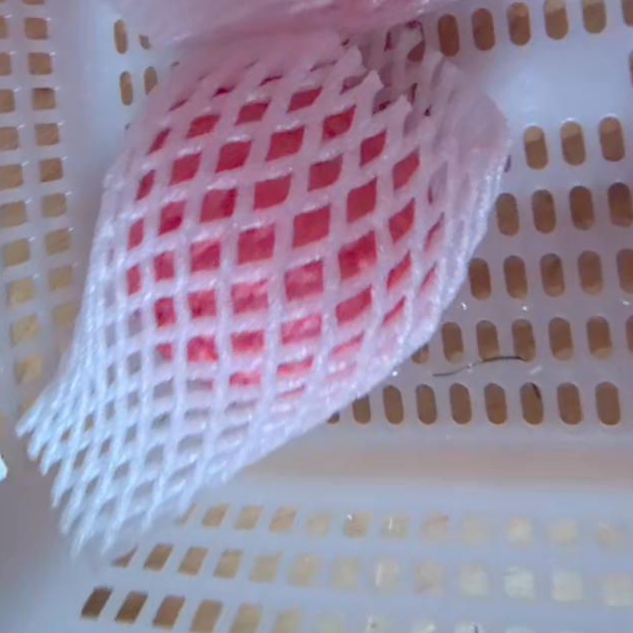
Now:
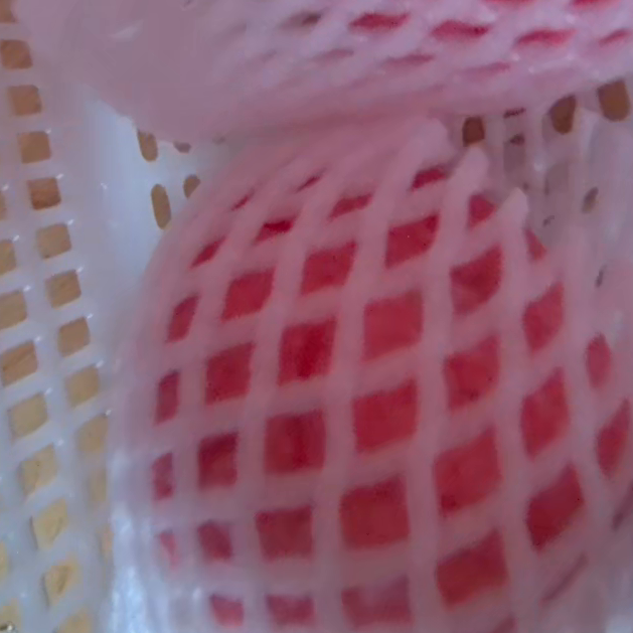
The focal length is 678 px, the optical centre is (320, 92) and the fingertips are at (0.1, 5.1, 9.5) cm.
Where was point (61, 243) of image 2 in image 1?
[48, 101]
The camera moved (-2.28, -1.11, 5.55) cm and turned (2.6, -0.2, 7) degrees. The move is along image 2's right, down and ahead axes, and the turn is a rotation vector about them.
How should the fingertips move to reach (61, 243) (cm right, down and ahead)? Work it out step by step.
Match in image 1: (48, 101)
Lens distortion: small, but non-square pixels can throw off triangulation
Depth ≈ 16.1 cm
Right of the camera ≈ -6.1 cm
Down from the camera ≈ 3.4 cm
Offset = (right, down, depth) - fingertips = (-6.1, 3.4, 16.1) - (0.1, 5.1, 9.5) = (-6.2, -1.7, 6.6) cm
Between the fingers? no
